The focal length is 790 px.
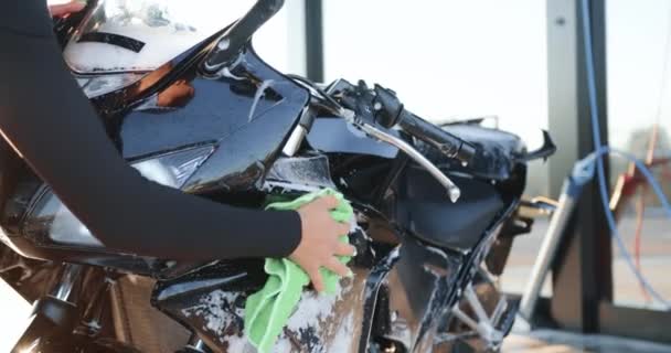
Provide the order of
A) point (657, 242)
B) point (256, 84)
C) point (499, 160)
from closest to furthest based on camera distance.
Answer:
point (256, 84)
point (499, 160)
point (657, 242)

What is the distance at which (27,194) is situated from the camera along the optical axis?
786 millimetres

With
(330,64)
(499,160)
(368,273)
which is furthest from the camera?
(330,64)

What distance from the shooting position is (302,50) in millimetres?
4477

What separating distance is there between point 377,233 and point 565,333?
2345 millimetres

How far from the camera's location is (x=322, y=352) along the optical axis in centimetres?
94

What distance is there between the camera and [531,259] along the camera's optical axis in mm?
3688

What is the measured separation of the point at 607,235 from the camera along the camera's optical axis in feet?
10.4

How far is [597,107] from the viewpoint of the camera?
10.4ft

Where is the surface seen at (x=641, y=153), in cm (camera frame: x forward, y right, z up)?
(311, 121, 9)

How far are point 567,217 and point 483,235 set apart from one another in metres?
1.71

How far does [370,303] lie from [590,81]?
93.5 inches

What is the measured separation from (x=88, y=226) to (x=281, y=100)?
274mm

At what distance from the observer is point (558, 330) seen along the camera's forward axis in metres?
3.26

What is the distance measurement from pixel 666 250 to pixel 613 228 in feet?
0.70

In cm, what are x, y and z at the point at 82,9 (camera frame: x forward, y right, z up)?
(92, -30, 20)

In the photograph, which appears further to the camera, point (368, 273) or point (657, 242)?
point (657, 242)

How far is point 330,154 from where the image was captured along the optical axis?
1.10 metres

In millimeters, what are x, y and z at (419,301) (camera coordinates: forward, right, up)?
(1343, 144, -214)

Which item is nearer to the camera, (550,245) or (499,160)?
(499,160)

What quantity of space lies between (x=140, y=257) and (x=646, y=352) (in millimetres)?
2497

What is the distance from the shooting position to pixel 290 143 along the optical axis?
91cm

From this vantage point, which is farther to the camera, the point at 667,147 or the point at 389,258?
the point at 667,147
